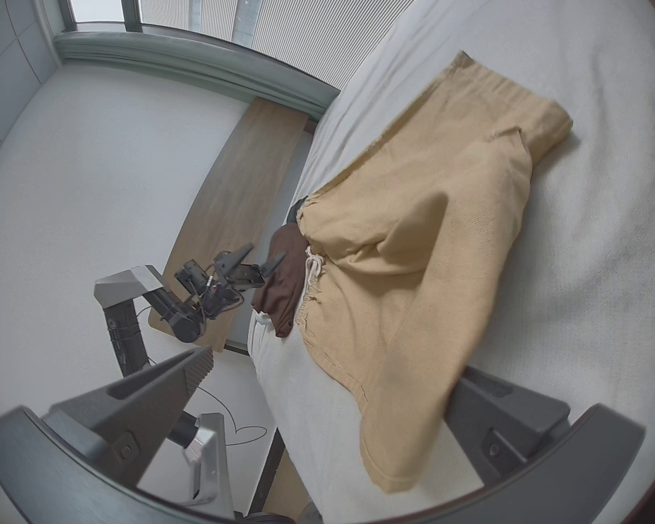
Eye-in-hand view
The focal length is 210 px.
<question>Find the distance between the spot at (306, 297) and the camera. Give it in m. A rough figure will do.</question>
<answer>0.43</answer>
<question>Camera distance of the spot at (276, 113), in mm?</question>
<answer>1147</answer>
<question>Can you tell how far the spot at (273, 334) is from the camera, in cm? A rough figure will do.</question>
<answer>59</answer>
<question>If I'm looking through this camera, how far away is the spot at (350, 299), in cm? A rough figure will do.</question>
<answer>29</answer>
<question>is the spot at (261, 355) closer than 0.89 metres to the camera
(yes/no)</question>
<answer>yes</answer>
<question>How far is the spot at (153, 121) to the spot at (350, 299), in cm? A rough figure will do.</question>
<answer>157</answer>
